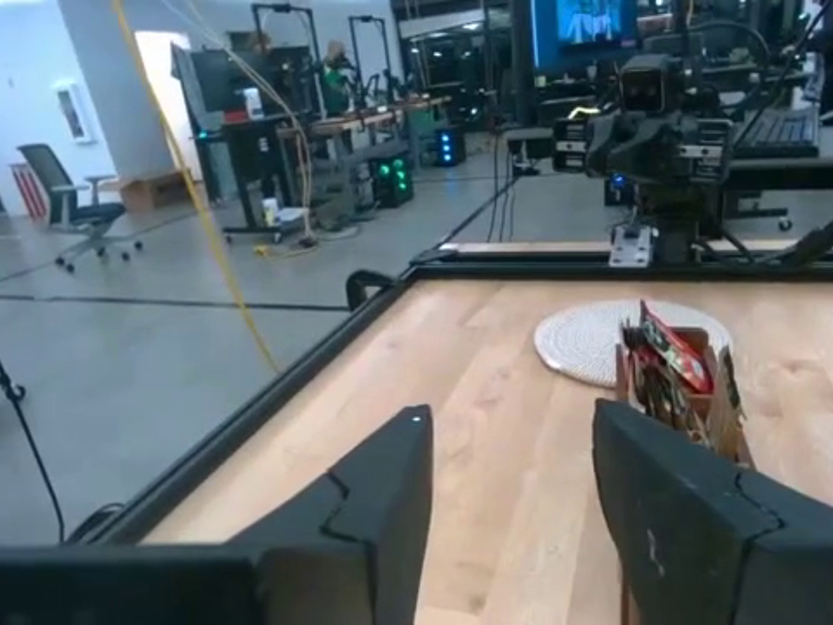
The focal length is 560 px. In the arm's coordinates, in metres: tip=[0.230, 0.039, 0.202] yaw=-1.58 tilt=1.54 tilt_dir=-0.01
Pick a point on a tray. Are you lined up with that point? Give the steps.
Tray: pixel (686, 372)
Spot straight below the gripper: below the image
Error right in the image ≈ 0.143 m
Error up in the image ≈ 0.266 m
Image right, in the arm's axes = (cos(yaw), sin(yaw)) = (cos(-1.58), sin(-1.58)) = (-0.009, -1.000)
Image up, in the arm's axes = (-sin(yaw), cos(yaw)) = (1.000, -0.009)
Move = error right · image right + error up · image up = 0.143 · (-0.009, -1.000) + 0.266 · (1.000, -0.009) = (0.265, -0.145) m
Goal = tip + move = (0.230, 0.039) + (0.265, -0.145) = (0.495, -0.106) m
Distance to move = √(0.265² + (-0.145)²) = 0.302 m
Lined up (within 0.02 m)? 0.302 ≥ 0.02, so no
